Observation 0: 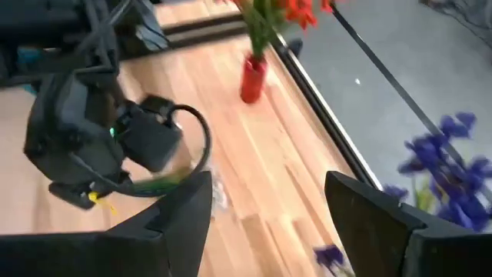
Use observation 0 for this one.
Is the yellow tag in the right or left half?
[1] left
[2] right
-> [1] left
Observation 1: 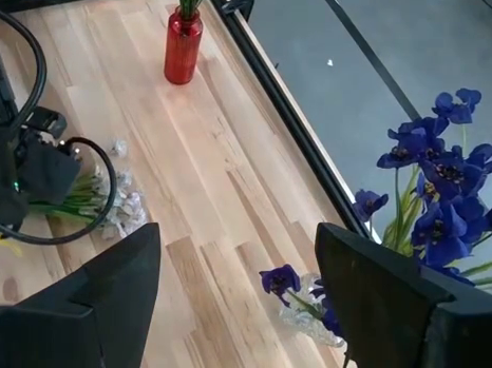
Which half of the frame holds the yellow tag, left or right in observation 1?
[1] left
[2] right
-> [1] left
